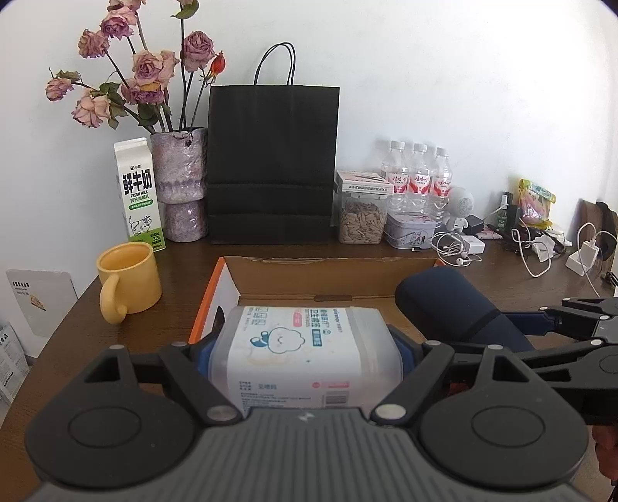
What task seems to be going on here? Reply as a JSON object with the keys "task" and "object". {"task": "moving a package into or out of a box", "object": "white package with a blue cartoon on its label"}
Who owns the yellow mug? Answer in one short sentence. The photo can't show who owns the yellow mug.
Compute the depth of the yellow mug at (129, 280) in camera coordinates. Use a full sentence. In camera coordinates, the yellow mug at (129, 280) has a depth of 34.4 centimeters.
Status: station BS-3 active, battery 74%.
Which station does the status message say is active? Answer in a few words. Station BS-3
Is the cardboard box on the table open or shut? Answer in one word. Open
